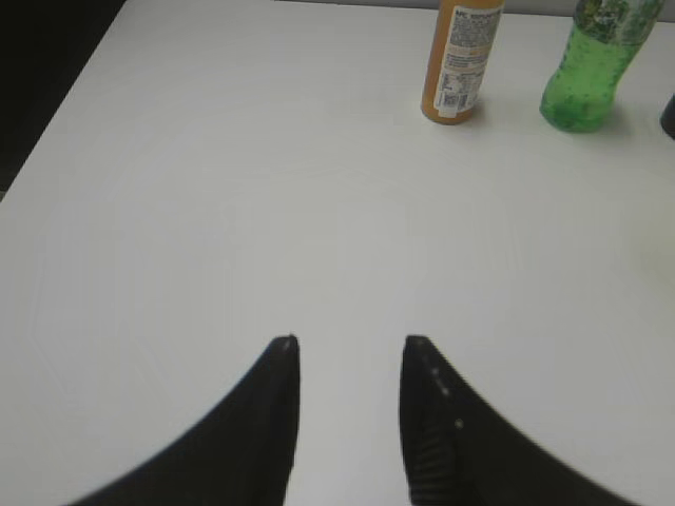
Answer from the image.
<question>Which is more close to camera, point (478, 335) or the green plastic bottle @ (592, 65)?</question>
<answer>point (478, 335)</answer>
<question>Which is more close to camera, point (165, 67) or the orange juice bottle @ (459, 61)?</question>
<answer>orange juice bottle @ (459, 61)</answer>
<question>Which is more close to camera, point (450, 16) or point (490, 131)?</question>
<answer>point (450, 16)</answer>
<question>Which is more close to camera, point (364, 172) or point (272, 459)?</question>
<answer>point (272, 459)</answer>
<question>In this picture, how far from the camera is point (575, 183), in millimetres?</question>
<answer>448</answer>
